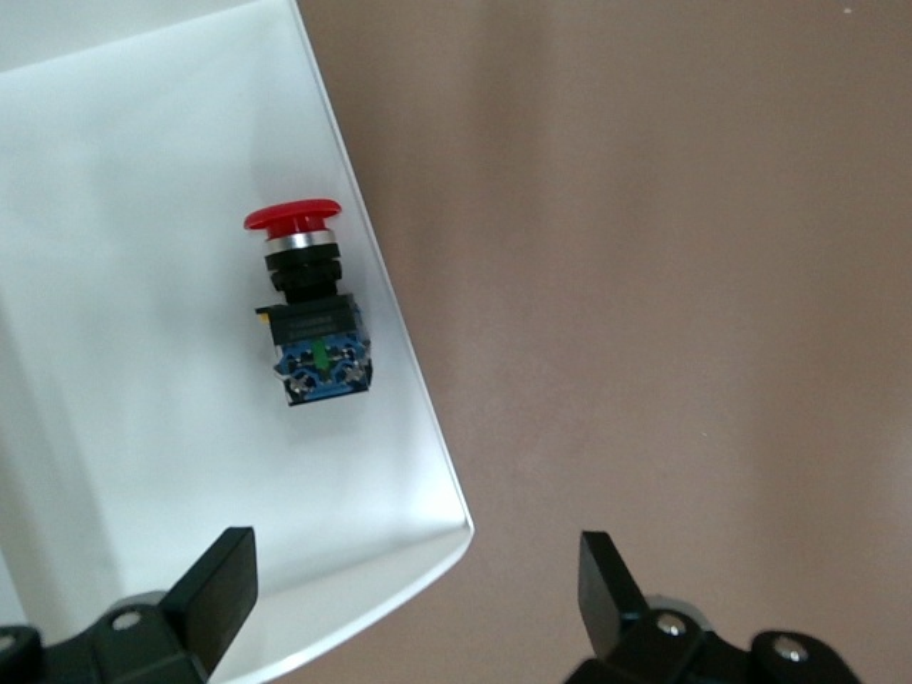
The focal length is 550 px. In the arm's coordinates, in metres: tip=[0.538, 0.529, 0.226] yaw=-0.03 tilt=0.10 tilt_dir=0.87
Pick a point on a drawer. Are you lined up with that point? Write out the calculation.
Drawer: pixel (128, 470)
Where the gripper would land: (422, 469)
Gap right in the picture ≈ -0.130 m
Gap up in the picture ≈ 0.002 m
Picture right, in the arm's axes = (cos(yaw), sin(yaw)) = (cos(-0.03), sin(-0.03)) = (1.000, -0.030)
Picture up, in the arm's axes = (-sin(yaw), cos(yaw)) = (0.030, 1.000)
Move = gap right × picture right + gap up × picture up = -0.130 × (1.000, -0.030) + 0.002 × (0.030, 1.000) = (-0.130, 0.006) m
New position = tip + move = (0.538, 0.529) + (-0.130, 0.006) = (0.408, 0.535) m
Distance to move = √((-0.130)² + 0.006²) = 0.130 m
Lined up (within 0.02 m)? 0.130 ≥ 0.02, so no
